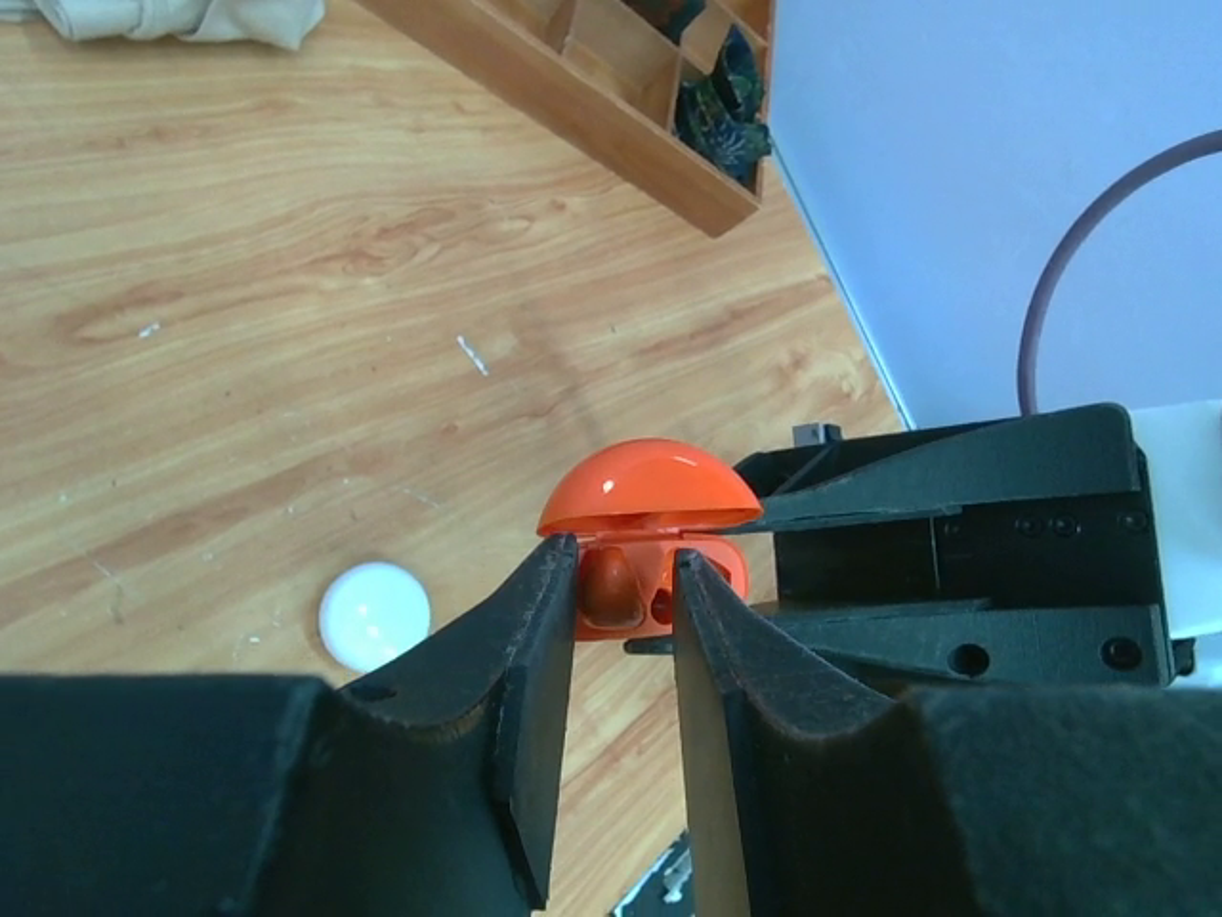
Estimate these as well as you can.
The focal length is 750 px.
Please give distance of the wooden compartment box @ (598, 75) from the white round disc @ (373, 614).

That's roughly 41.8 cm.

